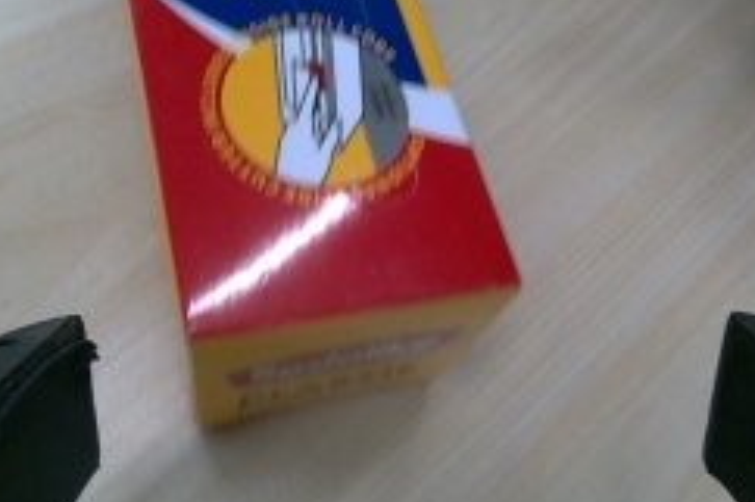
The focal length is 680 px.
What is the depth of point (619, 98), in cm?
20.2
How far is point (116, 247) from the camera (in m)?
0.15
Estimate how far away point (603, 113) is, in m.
0.20
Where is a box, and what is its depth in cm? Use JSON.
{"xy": [344, 269], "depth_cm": 10.2}
